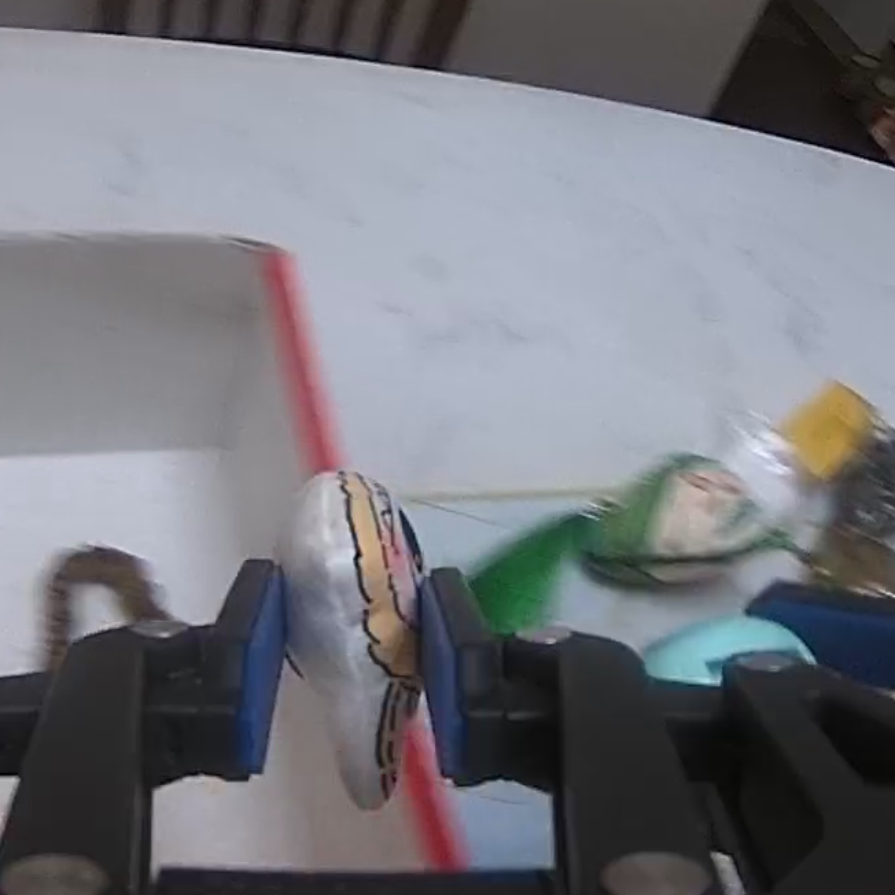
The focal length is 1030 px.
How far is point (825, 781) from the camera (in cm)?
6.9
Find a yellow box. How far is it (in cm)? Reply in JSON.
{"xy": [835, 416], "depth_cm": 45.7}
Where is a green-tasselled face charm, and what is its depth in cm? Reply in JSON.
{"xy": [670, 519], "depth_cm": 37.9}
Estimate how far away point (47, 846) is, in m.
0.063
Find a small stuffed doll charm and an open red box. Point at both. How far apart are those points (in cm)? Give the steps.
Small stuffed doll charm: pixel (361, 622), depth ≈ 14.1 cm
Open red box: pixel (295, 367), depth ≈ 29.4 cm
Offset in the image plane ≈ 3.8 cm
Depth offset = 29.4 − 14.1 = 15.3 cm
Straight-line distance = √(offset in the image plane² + depth offset²) = √(3.8² + 15.3²) = 15.8 cm
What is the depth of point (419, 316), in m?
0.473
